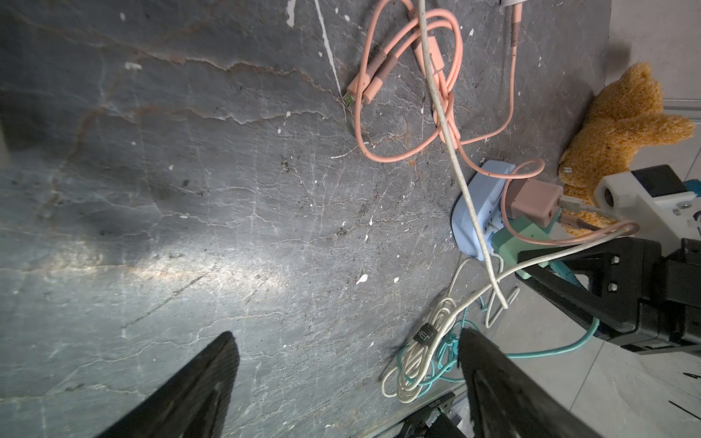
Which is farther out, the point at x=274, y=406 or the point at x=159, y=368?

point at x=274, y=406

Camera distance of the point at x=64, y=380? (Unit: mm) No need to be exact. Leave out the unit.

107

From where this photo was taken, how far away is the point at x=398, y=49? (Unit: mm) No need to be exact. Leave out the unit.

154

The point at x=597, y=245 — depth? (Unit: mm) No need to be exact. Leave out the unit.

200

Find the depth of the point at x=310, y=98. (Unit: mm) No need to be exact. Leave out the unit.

137

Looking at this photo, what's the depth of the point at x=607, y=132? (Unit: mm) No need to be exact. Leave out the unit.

452

